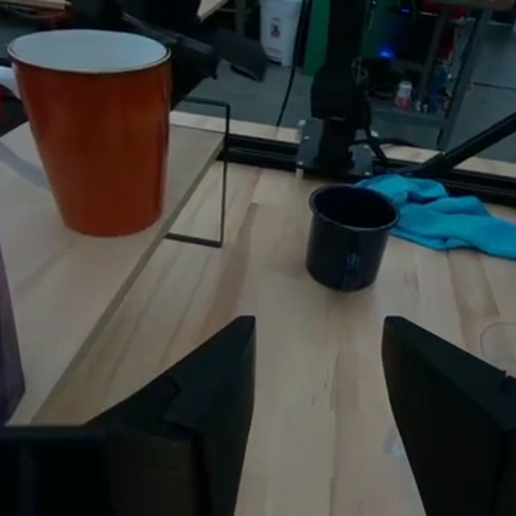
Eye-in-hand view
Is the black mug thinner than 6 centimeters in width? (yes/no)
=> no
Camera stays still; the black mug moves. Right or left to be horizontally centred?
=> left
